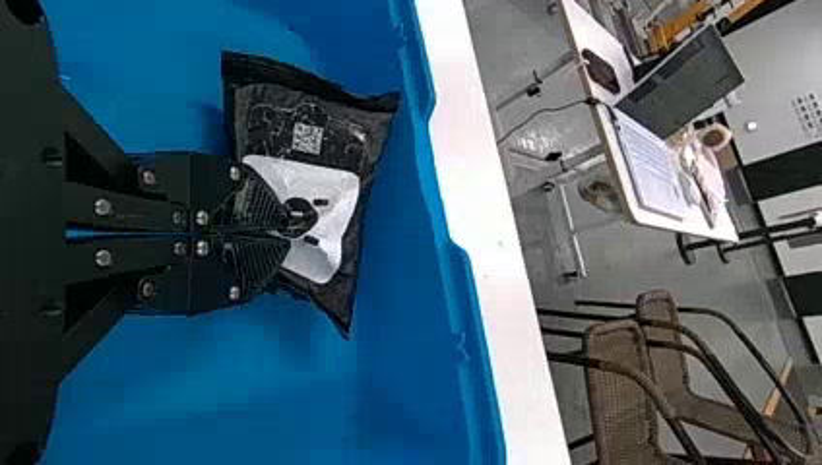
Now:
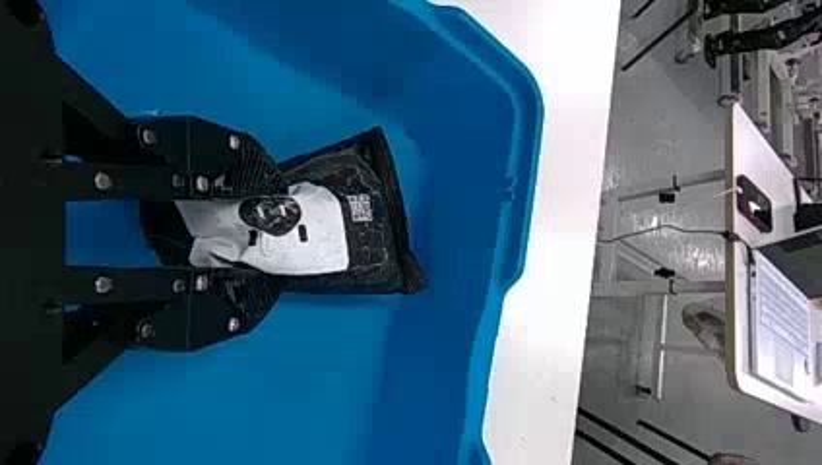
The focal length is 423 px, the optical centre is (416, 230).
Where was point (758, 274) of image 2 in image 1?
[622, 126]
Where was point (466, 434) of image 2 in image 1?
[438, 239]
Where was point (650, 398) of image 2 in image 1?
[578, 279]
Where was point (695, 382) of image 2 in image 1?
[607, 254]
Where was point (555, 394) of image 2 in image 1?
[499, 240]
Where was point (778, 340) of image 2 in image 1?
[651, 175]
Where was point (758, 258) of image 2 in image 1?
[618, 114]
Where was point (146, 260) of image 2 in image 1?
hidden
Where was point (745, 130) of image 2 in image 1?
[574, 12]
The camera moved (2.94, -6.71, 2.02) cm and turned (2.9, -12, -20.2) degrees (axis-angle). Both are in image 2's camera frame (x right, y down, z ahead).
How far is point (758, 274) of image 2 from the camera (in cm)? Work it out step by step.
In image 1: (622, 126)
Lens distortion: small
Without the rotation = (622, 126) rotated by (-2.9, 12, 20.2) degrees = (767, 239)
Parallax in y = 239 - 274 = -35 px
Pixels from centre = 239 - 230 = 9 px
Depth = (focal length * move down - pixels from centre * move ahead) / parallax = (423 * (-6.71) - 9 * 2.02) / (-35) = (-2838.33 - 18.18) / (-35) = -2856.51 / (-35) = 81.6 cm
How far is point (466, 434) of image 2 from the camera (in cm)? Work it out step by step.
In image 1: (438, 239)
Lens distortion: small
Without the rotation = (438, 239) rotated by (-2.9, 12, 20.2) degrees = (519, 284)
Parallax in y = 284 - 434 = -150 px
Pixels from centre = 284 - 230 = 54 px
Depth = (focal length * move down - pixels from centre * move ahead) / parallax = (423 * (-6.71) - 54 * 2.02) / (-150) = (-2838.33 - 109.08) / (-150) = -2947.41 / (-150) = 19.6 cm
